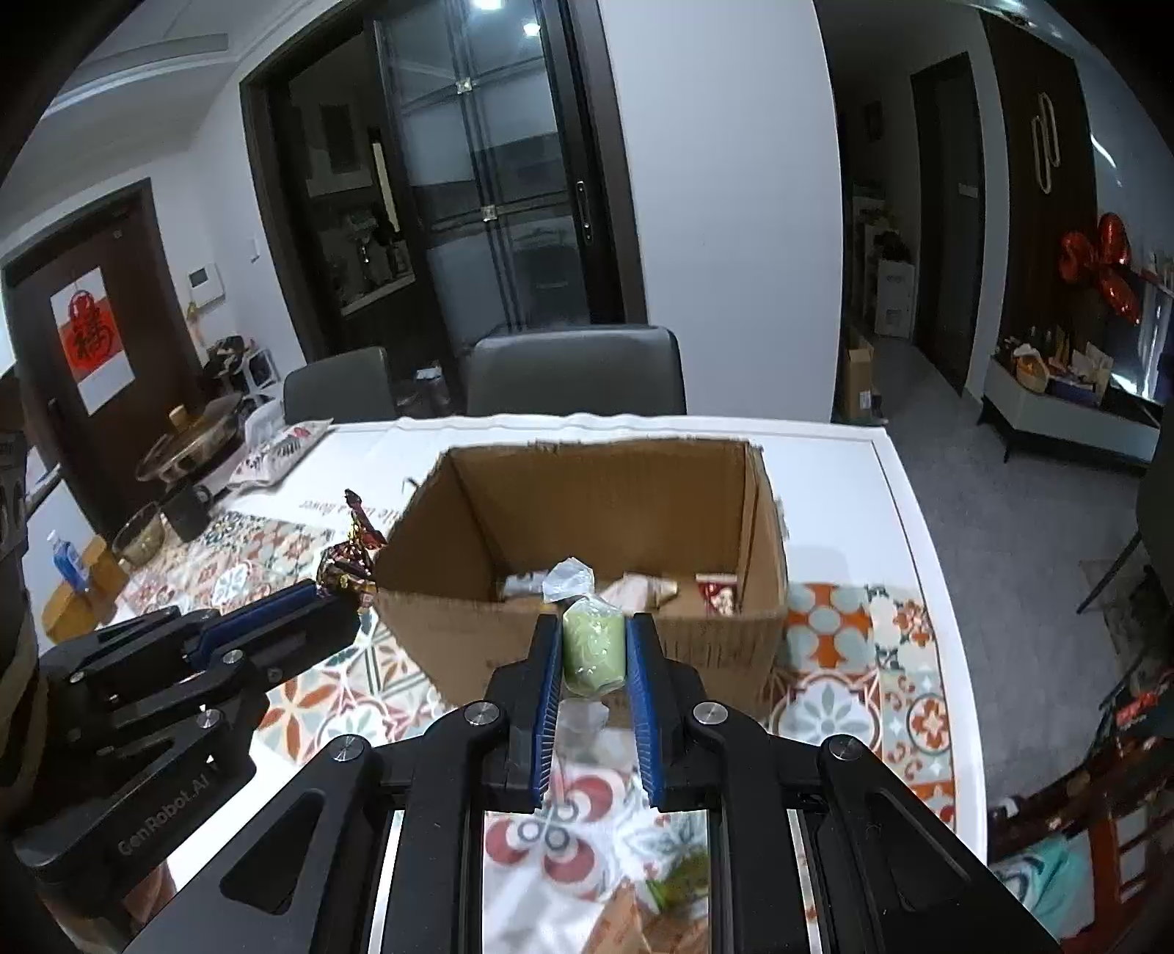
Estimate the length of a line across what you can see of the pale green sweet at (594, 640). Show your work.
Actual span ~ 2.8 cm
Edges: (594, 596), (594, 696)
Span in pixels = 696 - 596 = 100 px
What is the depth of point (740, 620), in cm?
18.6
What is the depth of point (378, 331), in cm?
208.2
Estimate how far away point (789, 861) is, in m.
0.043
